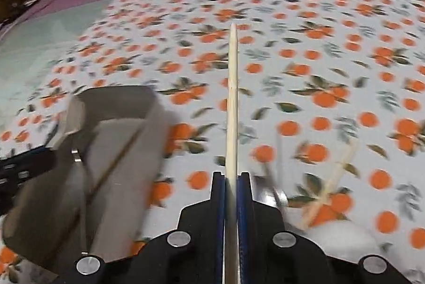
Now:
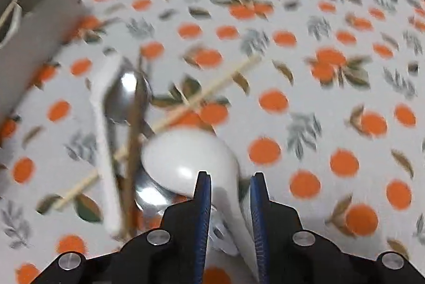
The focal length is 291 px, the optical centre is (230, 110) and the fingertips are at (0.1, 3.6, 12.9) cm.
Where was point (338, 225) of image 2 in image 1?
out of view
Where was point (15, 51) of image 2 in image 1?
[133, 178]
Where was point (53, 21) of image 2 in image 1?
[155, 139]
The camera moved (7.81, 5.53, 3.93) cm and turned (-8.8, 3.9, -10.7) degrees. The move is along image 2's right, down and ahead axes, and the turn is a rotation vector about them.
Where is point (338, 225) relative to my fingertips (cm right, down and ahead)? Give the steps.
In image 1: out of view, so can't triangulate
Depth by eye: about 15.7 cm
Right of the camera: about 6.5 cm
Down from the camera: about 6.9 cm
From the fingertips = (right, down, depth) - fingertips = (6.5, 6.9, 15.7) - (0.1, 3.6, 12.9) = (6.4, 3.3, 2.8) cm
Is that point where the fingertips would close? no
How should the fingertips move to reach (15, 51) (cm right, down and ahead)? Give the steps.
In image 1: (133, 178)
Lens distortion: too large to triangulate
Depth by eye: about 19.6 cm
Right of the camera: about -18.5 cm
Down from the camera: about -5.1 cm
From the fingertips = (right, down, depth) - fingertips = (-18.5, -5.1, 19.6) - (0.1, 3.6, 12.9) = (-18.6, -8.7, 6.7) cm
Is that point where the fingertips would close? no
